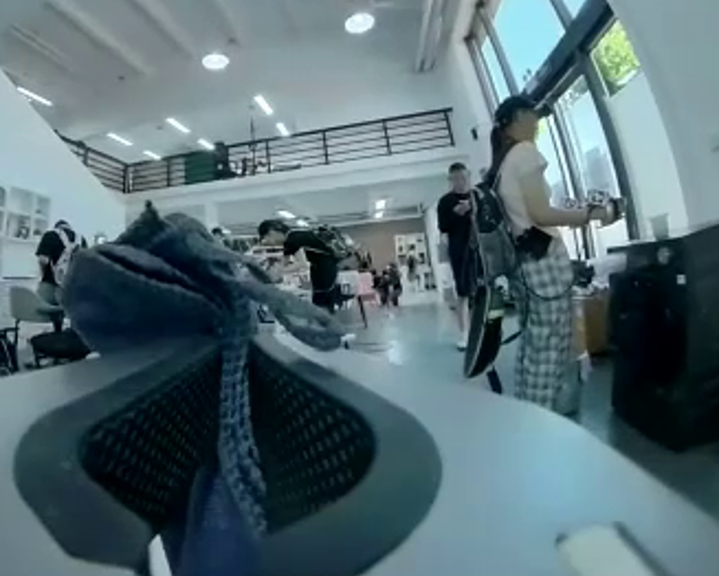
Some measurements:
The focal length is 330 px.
So which is further, the spot at pixel x=23, y=152 or the spot at pixel x=421, y=144?
a: the spot at pixel x=421, y=144
b: the spot at pixel x=23, y=152
a
What's the camera's distance to the spot at pixel x=62, y=47?
a: 2.1 m
b: 4.0 m
b
the depth at the spot at pixel x=405, y=192?
a: 6.9 m
b: 3.7 m
a
